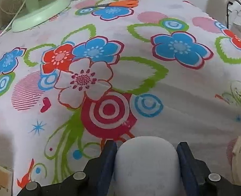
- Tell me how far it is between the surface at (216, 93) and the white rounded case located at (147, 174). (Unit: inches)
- approximately 4.4 inches
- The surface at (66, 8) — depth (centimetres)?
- approximately 35.9 centimetres
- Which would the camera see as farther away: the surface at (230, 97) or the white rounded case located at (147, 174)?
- the surface at (230, 97)
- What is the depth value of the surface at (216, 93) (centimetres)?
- approximately 14.8 centimetres
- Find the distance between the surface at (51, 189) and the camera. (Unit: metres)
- approximately 0.071 metres
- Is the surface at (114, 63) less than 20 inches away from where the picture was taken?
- yes
